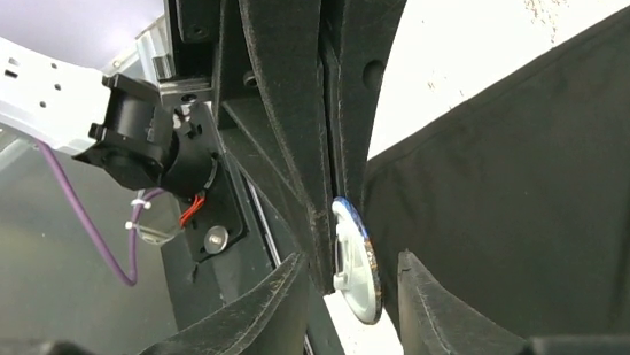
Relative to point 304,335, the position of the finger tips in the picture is higher.
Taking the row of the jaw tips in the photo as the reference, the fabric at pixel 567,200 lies above it.
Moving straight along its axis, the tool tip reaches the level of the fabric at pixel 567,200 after 14.4 centimeters.
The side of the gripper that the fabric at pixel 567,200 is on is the right.
